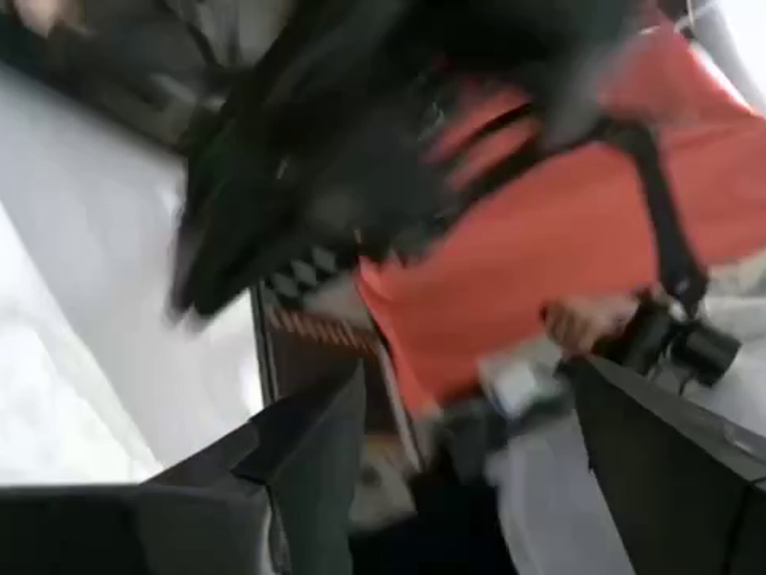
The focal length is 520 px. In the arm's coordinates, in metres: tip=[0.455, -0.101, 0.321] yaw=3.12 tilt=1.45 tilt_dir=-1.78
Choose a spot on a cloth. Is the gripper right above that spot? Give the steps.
Cloth: pixel (19, 422)
Going straight down, the gripper lands: left of the image
Error right in the image ≈ -0.008 m, after correcting for the viewing angle (in raw pixels, the point is right of the landing spot)
Error up in the image ≈ 0.149 m
Image right, in the arm's axes = (cos(yaw), sin(yaw)) = (cos(3.12), sin(3.12)) = (-1.000, 0.022)
Image up, in the arm's axes = (-sin(yaw), cos(yaw)) = (-0.022, -1.000)
Move = error right · image right + error up · image up = -0.008 · (-1.000, 0.022) + 0.149 · (-0.022, -1.000) = (0.005, -0.149) m
Target = tip + move = (0.455, -0.101) + (0.005, -0.149) = (0.460, -0.250) m
Distance to move = √(0.005² + (-0.149)²) = 0.149 m
Lined up (within 0.02 m)? 0.149 ≥ 0.02, so no
